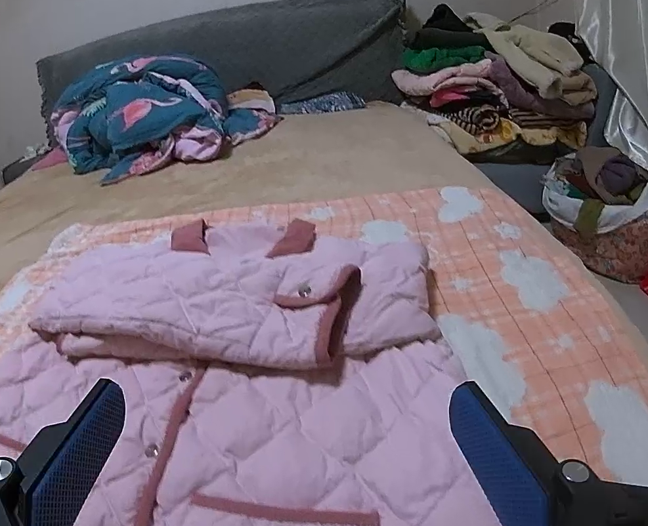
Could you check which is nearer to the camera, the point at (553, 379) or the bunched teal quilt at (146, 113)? the point at (553, 379)
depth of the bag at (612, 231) ~117.9 centimeters
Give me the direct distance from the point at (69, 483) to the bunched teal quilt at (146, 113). ~140.4 centimeters
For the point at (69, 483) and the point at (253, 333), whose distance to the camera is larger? the point at (253, 333)
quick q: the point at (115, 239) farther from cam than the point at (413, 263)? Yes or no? yes
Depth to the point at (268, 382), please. ~37.4 centimeters
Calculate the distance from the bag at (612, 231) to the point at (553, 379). ~116.6 centimeters
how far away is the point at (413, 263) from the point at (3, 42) ~305.8 centimeters
